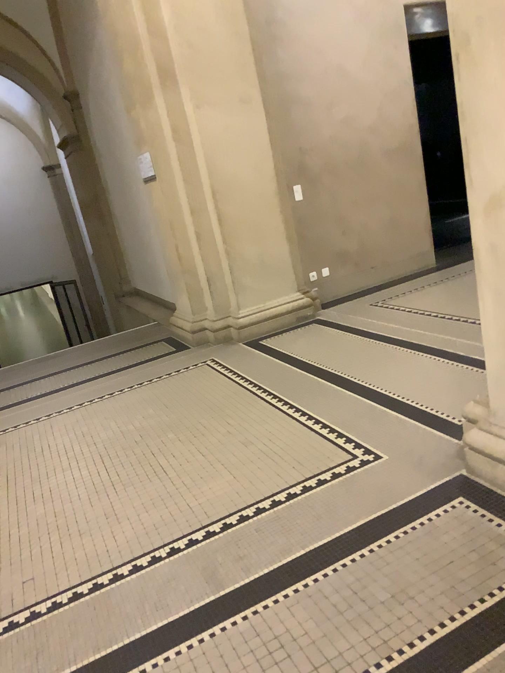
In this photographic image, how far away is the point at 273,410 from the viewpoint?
3.47 metres

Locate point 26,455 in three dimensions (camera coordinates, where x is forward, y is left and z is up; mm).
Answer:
(3576, 1446, -808)

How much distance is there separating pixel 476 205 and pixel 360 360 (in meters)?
2.08

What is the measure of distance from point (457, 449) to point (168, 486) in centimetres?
142

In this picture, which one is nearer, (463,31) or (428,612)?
(428,612)

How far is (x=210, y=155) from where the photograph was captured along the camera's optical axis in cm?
491

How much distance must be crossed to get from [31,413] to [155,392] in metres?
0.98

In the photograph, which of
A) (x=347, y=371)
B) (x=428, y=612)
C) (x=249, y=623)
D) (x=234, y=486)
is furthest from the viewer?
(x=347, y=371)

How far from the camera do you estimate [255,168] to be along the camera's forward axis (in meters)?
4.88

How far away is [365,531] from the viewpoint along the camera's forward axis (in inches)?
84.7

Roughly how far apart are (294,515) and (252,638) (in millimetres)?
649

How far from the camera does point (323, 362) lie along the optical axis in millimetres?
4047

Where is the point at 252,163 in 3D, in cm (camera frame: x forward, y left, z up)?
(488, -1, 146)

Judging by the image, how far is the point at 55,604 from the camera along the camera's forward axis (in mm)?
2123

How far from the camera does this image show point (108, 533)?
2516 mm

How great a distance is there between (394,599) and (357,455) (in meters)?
0.97

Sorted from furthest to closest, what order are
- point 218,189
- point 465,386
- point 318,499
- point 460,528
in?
1. point 218,189
2. point 465,386
3. point 318,499
4. point 460,528

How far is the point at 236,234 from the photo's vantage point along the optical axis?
16.4 feet

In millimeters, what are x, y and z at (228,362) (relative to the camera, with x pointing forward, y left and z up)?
(4535, 183, -274)

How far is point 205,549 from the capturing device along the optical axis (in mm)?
2260

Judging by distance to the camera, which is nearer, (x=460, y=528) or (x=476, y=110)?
(x=476, y=110)

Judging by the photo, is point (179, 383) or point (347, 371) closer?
point (347, 371)

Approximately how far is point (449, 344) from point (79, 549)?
272 cm
